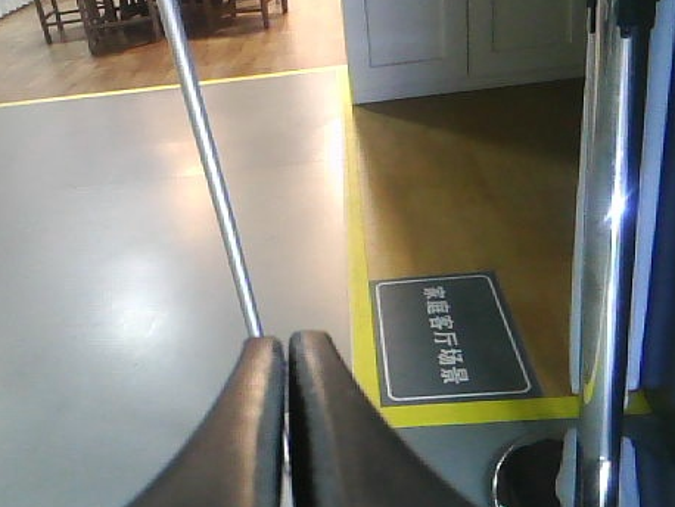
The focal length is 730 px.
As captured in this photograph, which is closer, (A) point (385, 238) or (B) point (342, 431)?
(B) point (342, 431)

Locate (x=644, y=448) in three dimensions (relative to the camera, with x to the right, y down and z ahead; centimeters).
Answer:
(50.6, 32.1, 127.7)

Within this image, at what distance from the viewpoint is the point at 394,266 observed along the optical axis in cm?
186.6

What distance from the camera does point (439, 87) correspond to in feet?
9.542

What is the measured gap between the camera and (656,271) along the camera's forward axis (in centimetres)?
114.3

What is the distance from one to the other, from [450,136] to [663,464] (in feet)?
4.984

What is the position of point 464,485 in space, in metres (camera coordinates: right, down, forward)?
(0.210, 0.385, 1.266)

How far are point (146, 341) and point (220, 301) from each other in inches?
8.40

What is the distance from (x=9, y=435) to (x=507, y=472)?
980 millimetres

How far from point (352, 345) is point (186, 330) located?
41.0 cm

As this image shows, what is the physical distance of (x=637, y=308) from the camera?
1.176 m

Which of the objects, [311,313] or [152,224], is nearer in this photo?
[311,313]

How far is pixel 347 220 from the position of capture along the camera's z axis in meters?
2.113

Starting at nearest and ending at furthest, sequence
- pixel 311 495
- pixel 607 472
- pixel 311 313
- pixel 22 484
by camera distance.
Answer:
pixel 311 495 < pixel 607 472 < pixel 22 484 < pixel 311 313

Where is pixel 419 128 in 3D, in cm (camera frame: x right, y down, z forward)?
(29.6, -45.2, 262.3)

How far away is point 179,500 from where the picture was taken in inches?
2.85

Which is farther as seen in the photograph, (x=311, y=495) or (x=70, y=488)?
(x=70, y=488)

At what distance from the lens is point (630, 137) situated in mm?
858

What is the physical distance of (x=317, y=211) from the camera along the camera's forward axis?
7.166 ft

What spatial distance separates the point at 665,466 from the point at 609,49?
0.709m

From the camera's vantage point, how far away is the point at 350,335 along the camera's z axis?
1648 mm

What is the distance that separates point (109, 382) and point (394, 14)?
1828 mm

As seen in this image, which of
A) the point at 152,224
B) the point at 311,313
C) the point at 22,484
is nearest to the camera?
the point at 22,484
